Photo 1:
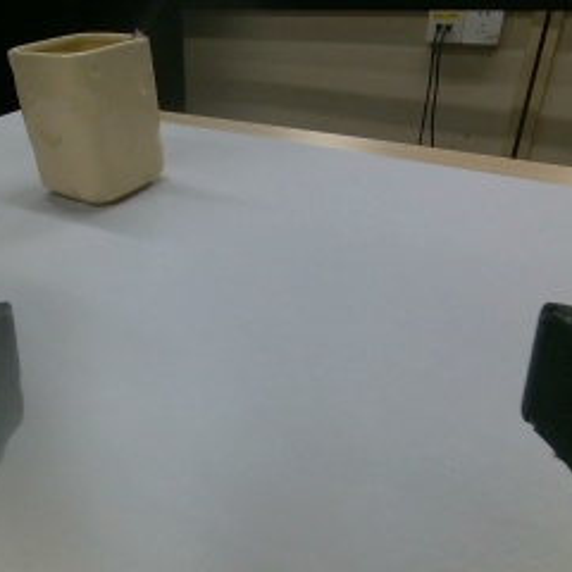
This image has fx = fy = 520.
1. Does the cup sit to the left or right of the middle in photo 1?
left
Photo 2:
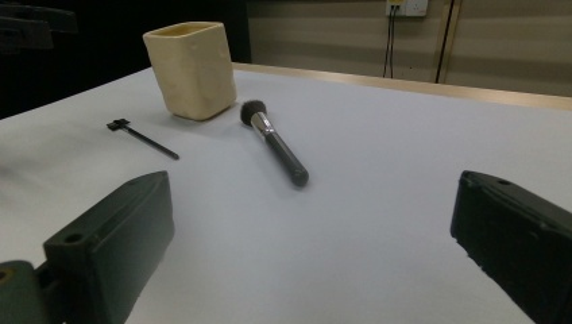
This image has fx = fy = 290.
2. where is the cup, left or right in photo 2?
left
